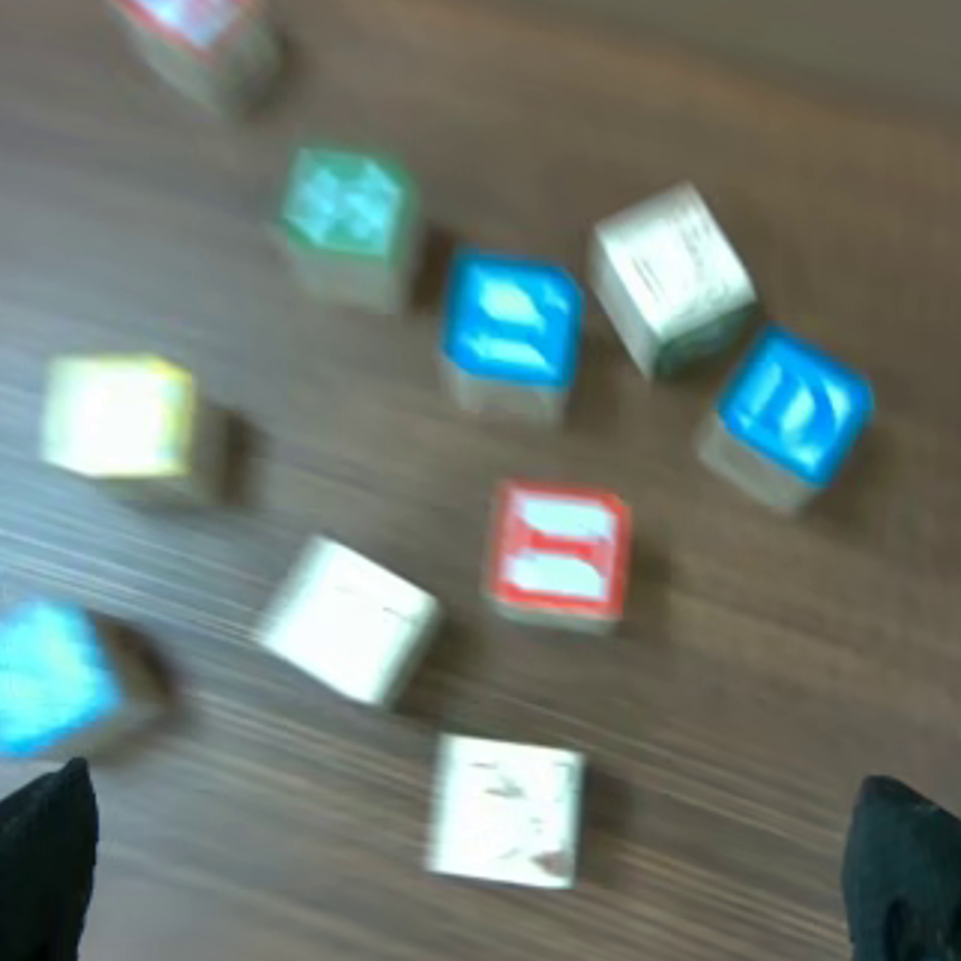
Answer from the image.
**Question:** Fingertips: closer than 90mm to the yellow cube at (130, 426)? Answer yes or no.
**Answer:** no

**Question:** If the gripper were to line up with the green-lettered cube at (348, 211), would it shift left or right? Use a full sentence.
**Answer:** Aligning the TCP with the green-lettered cube at (348, 211) requires a shift to the left.

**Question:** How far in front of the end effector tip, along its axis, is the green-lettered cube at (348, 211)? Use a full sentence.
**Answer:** To be level with the green-lettered cube at (348, 211), the gripper must still advance 20.0cm.

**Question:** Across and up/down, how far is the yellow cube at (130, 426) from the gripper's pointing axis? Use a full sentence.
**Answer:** To center the yellow cube at (130, 426) on the tool axis, the gripper moves 9.0cm left and 2.5cm down.

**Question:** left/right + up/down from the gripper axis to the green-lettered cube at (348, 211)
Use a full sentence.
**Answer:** The alignment correction needed for the green-lettered cube at (348, 211) in the gripper's own frame is 3.5cm left and 2.4cm up.

